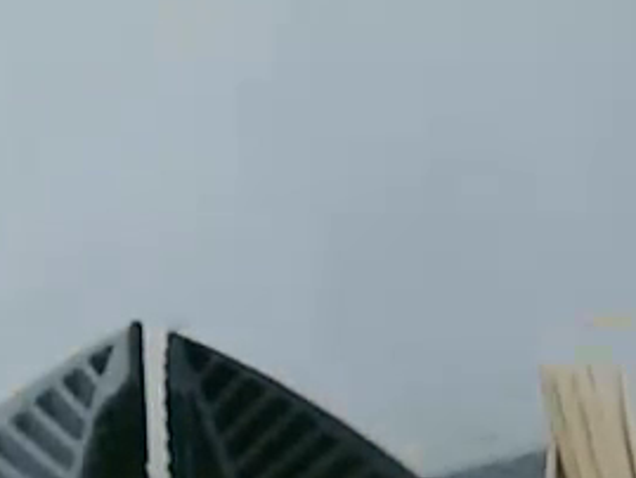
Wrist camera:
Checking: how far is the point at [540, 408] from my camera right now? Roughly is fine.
around 0.72 metres
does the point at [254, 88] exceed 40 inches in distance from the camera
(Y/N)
N
